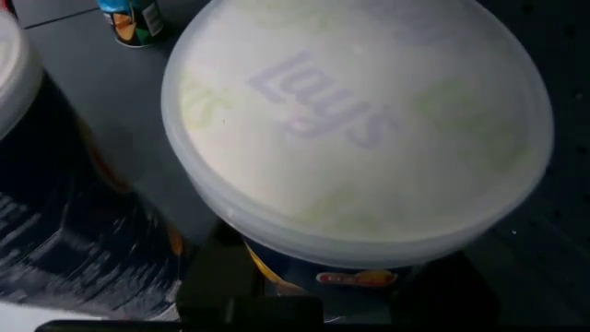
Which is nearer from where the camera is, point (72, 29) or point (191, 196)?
point (191, 196)

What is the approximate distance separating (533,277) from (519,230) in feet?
0.13

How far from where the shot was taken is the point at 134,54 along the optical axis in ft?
1.24

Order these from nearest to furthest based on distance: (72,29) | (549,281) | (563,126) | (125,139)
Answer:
1. (563,126)
2. (549,281)
3. (125,139)
4. (72,29)

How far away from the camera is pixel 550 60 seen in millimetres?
170

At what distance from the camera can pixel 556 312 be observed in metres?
0.23

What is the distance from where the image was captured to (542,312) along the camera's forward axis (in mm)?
228

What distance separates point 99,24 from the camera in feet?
1.35

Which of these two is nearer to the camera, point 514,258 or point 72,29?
point 514,258

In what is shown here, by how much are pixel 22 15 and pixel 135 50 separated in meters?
0.18

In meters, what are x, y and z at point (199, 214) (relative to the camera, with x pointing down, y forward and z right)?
(0.041, 0.262, -0.081)

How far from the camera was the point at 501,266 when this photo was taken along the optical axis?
0.24 metres

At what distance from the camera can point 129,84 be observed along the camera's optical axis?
34.8 centimetres

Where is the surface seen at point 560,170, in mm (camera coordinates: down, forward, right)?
(2, 193, 171)

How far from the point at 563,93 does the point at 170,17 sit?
44.3 centimetres

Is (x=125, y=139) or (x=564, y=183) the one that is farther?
(x=125, y=139)

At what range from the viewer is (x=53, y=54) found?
1.217ft

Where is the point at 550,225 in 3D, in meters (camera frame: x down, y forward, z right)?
(0.042, 0.215, 0.184)

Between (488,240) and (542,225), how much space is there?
0.04m

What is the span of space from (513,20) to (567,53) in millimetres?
34

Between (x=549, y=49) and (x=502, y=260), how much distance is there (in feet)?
0.54

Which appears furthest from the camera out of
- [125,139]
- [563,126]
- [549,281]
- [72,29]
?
[72,29]

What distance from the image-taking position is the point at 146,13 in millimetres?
354
